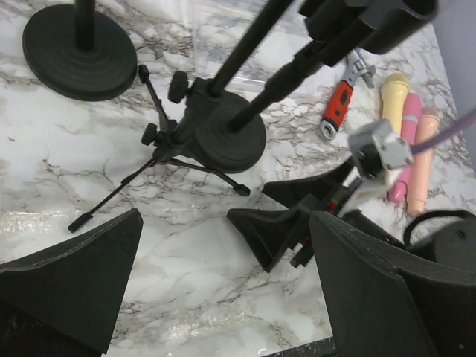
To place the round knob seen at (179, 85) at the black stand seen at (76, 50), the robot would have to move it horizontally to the left in the image.
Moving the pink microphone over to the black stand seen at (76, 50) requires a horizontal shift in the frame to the left.
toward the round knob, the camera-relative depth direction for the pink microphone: closer
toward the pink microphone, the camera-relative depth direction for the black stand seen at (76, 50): farther
